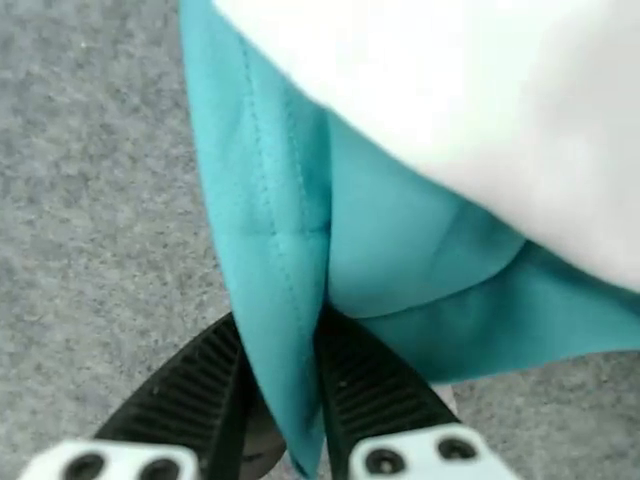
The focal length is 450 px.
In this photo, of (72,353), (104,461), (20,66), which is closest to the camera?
(104,461)

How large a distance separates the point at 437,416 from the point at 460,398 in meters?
0.058

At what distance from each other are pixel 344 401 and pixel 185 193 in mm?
65

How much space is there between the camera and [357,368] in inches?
3.82

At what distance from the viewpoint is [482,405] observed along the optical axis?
0.137 metres

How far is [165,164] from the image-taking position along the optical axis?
0.115 meters

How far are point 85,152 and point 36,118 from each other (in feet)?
0.045

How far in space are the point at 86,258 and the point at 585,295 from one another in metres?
0.127

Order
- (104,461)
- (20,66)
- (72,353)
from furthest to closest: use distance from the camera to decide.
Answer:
(72,353)
(20,66)
(104,461)

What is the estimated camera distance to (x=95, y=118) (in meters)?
0.112

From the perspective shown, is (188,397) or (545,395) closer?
(188,397)

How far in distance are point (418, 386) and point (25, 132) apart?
0.110 metres

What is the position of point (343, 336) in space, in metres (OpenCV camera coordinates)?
(0.008, 0.024, 0.109)

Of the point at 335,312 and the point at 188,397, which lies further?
the point at 335,312

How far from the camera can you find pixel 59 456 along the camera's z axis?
0.072 meters

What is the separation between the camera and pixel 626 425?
139 mm

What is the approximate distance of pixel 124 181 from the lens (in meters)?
0.117

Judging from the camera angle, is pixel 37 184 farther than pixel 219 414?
Yes

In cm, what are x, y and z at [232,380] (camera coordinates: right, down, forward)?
(-1.6, 3.0, 9.5)

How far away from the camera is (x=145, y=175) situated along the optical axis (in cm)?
11.6

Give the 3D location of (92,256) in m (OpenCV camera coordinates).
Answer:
(-0.059, 0.006, 0.124)

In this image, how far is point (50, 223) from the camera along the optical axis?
0.398 feet

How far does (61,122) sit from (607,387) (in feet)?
0.548
